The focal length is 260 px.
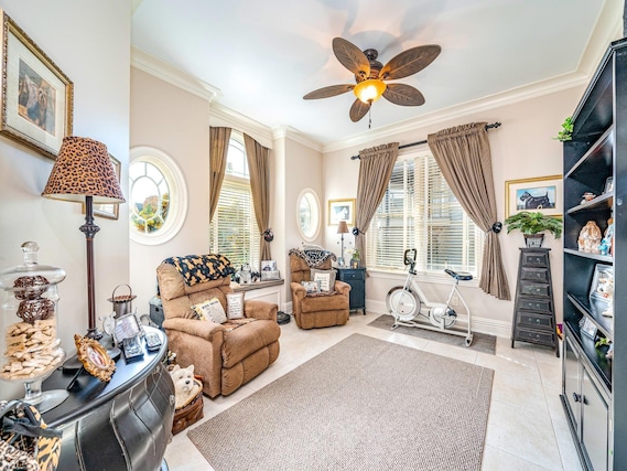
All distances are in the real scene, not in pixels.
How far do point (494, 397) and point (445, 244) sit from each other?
218cm

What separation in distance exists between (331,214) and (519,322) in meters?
3.30

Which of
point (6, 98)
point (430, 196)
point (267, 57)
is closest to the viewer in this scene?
point (6, 98)

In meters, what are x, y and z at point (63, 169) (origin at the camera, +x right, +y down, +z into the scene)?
(-0.92, -0.25, 1.03)

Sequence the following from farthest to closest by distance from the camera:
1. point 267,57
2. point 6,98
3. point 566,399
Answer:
point 267,57
point 566,399
point 6,98

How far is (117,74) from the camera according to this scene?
170 cm

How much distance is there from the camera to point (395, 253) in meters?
4.33

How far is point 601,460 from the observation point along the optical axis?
1.16 meters

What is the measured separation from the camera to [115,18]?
1676 millimetres

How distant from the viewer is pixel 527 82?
294 cm

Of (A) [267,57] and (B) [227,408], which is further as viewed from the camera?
(A) [267,57]

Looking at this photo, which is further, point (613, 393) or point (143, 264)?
point (143, 264)

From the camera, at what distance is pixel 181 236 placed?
3.17 meters

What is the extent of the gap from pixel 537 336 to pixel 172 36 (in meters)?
4.85

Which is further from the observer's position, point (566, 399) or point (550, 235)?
point (550, 235)

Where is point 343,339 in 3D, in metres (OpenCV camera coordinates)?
(0.40, 1.35, 3.37)

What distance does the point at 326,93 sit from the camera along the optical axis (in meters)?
2.56

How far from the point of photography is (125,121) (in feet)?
5.86

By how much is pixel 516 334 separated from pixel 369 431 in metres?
2.30

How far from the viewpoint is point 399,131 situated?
4172 millimetres

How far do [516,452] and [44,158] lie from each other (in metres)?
2.96

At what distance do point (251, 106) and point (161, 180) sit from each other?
1.57 metres

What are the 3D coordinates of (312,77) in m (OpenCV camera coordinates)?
(0.00, -1.80, 2.96)
